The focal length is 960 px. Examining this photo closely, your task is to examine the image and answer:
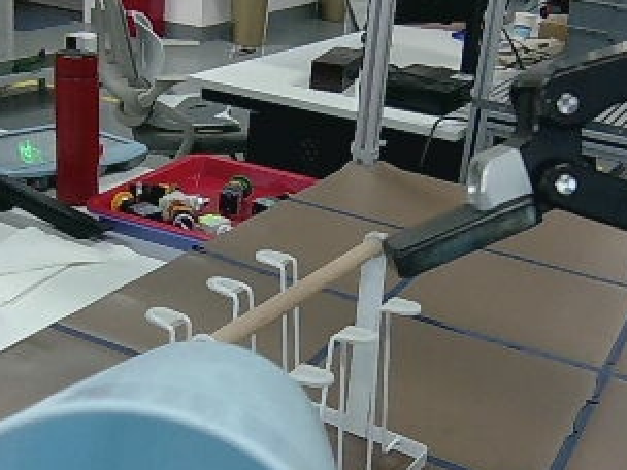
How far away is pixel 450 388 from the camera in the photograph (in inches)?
34.19

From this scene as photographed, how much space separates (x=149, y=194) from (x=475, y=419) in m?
0.71

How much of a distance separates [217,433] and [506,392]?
75.8cm

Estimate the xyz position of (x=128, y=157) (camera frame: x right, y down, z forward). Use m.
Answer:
(-0.301, -0.126, 1.555)

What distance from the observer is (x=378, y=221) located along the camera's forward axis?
124.2 centimetres

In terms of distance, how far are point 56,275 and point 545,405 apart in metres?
0.63

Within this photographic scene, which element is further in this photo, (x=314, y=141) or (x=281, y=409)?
(x=314, y=141)

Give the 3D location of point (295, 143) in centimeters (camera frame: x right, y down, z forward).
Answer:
(-4.0, -20.9, 218.6)

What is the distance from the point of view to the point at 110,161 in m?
1.53

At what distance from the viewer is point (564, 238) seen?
1257 mm

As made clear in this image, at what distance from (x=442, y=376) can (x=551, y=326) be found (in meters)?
0.18

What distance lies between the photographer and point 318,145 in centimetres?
214.1

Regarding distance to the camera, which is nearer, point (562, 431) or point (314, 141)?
point (562, 431)

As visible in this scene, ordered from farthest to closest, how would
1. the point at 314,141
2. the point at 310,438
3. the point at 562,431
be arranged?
the point at 314,141
the point at 562,431
the point at 310,438

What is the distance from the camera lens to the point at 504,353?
37.17 inches

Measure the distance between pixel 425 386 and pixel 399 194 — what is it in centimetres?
51.6

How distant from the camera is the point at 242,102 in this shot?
2228mm

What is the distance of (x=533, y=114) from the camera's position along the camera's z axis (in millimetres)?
225

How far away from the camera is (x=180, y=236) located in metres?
1.26

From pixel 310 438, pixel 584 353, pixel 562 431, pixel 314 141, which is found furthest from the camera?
pixel 314 141

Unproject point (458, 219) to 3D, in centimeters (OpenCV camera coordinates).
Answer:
(3.5, -0.4, 22.9)

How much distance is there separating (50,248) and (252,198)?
0.32 metres

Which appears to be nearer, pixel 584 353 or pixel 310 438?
pixel 310 438
